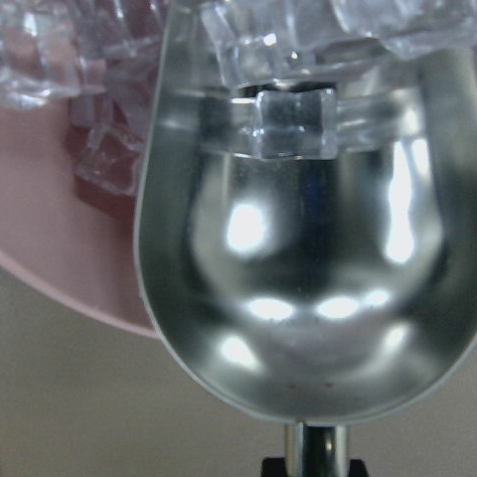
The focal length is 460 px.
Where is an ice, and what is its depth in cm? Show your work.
Location: (294, 123)
Edge pixels: (252, 123), (336, 123)
Span in the image = 336 − 252 = 84 px
Physical span ≈ 2.3 cm
Distance = focal length × physical span / span in the image = 460 × 2.3 / 84 = 12.6 cm
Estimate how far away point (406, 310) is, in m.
0.129
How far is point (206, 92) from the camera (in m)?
0.124
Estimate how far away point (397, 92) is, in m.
0.127
